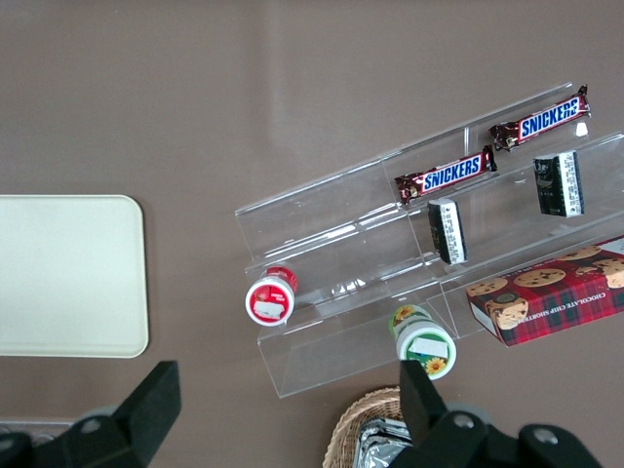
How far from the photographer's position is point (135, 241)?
0.593 m

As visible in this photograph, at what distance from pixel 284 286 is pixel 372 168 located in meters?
0.240

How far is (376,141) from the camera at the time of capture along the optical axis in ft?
1.845

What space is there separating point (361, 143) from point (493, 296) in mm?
282

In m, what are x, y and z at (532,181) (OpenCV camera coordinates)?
(0.309, -0.071, 0.560)

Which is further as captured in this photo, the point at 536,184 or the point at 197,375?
the point at 197,375

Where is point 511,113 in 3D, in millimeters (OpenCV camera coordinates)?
(273, -166, 549)

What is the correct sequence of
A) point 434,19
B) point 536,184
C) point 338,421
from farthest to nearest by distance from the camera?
point 338,421, point 434,19, point 536,184

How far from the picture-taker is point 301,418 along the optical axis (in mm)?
619

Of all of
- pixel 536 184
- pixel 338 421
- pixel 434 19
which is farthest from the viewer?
pixel 338 421

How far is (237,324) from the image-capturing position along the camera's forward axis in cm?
60.5

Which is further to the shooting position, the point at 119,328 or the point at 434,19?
the point at 119,328

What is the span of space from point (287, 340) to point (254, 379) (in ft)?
0.370

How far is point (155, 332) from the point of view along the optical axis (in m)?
0.611

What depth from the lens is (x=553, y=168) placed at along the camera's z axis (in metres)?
0.427

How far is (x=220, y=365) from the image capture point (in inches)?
24.16

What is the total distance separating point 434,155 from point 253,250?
0.302 meters

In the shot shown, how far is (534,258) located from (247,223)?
1.387 feet

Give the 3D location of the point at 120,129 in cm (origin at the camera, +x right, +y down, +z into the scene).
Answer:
(-29.3, -15.2, 57.7)

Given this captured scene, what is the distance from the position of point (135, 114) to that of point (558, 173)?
1.843ft

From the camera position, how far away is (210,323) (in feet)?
1.987

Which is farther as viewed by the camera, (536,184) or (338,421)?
(338,421)

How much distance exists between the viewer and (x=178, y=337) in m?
0.610
